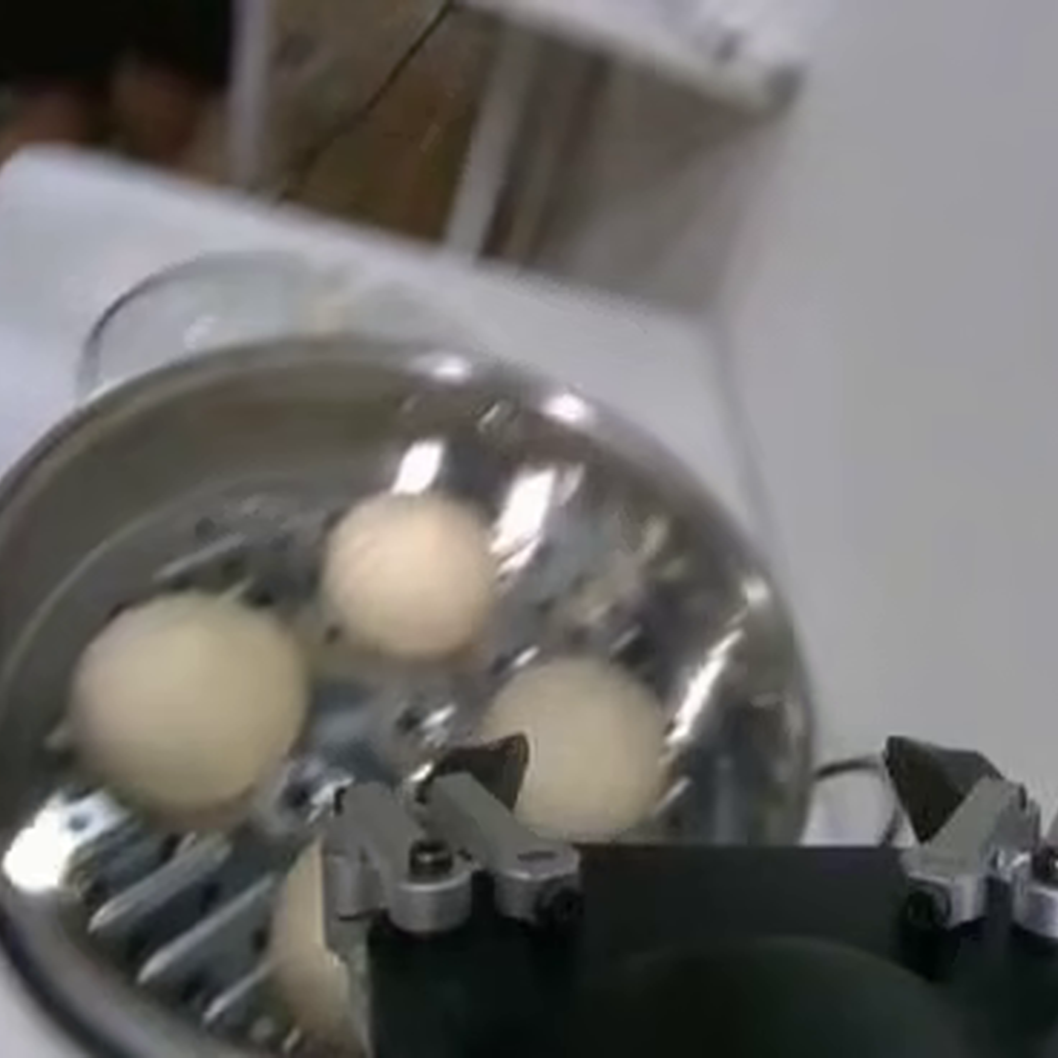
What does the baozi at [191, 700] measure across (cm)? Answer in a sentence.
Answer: The baozi at [191, 700] is approximately 7.5 cm in width.
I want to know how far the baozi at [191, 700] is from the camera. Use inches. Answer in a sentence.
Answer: The camera sees the baozi at [191, 700] at a depth of 12.5 in.
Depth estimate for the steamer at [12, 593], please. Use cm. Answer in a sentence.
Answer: The estimated depth of the steamer at [12, 593] from the camera is 32.1 cm.
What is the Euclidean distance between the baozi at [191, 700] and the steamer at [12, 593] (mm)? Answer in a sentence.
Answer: The straight-line distance between the baozi at [191, 700] and the steamer at [12, 593] is 72 mm.
